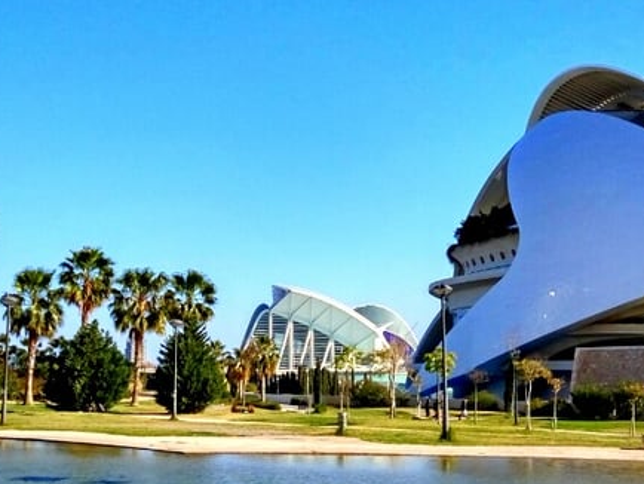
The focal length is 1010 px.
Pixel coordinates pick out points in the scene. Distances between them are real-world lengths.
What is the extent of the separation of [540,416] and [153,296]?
72.8 feet

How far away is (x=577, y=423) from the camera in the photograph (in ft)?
134

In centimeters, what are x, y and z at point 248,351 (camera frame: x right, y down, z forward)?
(-536, 793, 7228)

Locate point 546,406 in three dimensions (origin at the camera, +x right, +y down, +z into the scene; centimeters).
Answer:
(1087, 804, 4973)

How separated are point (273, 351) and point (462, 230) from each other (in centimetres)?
1703

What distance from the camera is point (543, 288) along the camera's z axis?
200 ft

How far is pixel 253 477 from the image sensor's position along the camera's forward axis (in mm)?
18599

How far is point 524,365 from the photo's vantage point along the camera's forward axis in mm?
45544

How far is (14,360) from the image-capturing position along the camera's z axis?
70333 millimetres

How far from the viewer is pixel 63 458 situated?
21.8 m

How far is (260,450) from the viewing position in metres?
24.4

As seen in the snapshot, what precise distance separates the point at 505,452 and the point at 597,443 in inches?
182

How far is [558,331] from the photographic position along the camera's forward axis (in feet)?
193

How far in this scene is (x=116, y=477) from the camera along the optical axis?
1787 centimetres

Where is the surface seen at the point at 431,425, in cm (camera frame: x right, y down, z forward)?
(411, 701, 3852)

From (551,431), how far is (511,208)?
3894 cm

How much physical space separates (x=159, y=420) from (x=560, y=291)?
29.5 meters

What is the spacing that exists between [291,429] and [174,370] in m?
12.4
